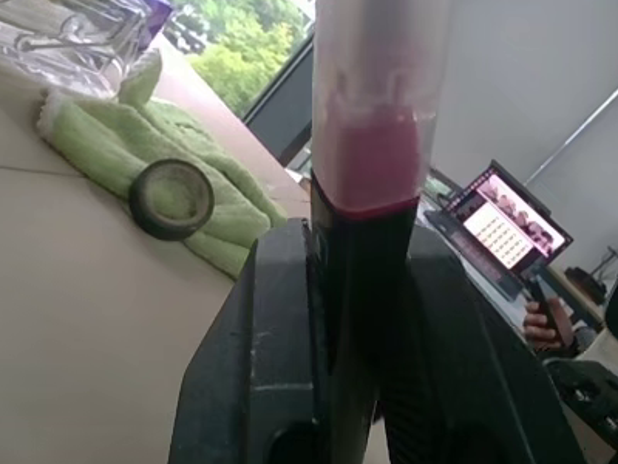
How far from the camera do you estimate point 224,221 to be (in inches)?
15.26

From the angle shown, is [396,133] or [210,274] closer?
[396,133]

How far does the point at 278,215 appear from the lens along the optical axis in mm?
453

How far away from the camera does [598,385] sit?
0.173m

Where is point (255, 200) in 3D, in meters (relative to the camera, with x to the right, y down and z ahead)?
(-0.039, -0.023, 0.448)

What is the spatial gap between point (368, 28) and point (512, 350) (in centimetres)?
3.8

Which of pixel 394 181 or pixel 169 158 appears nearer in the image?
pixel 394 181

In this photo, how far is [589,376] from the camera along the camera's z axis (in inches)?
6.89

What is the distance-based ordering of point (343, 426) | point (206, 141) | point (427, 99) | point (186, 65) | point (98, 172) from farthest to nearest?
point (186, 65), point (206, 141), point (98, 172), point (343, 426), point (427, 99)

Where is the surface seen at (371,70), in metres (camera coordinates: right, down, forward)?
(0.006, -0.017, 0.063)

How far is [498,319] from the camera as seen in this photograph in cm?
7.3

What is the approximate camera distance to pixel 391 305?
7.6 cm

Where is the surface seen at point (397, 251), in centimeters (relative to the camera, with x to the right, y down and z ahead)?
(1.0, 0.2, 7.3)

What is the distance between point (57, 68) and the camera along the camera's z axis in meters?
0.386

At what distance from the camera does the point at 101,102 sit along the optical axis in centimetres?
39.7

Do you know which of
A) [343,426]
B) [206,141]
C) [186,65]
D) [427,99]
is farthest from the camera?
[186,65]

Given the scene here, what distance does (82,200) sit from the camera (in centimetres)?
33.6

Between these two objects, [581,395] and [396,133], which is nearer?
[396,133]

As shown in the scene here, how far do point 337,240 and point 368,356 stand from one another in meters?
0.017

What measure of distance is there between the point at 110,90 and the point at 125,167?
0.101 meters

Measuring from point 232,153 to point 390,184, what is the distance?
54.6 centimetres

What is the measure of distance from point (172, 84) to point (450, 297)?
59.3cm
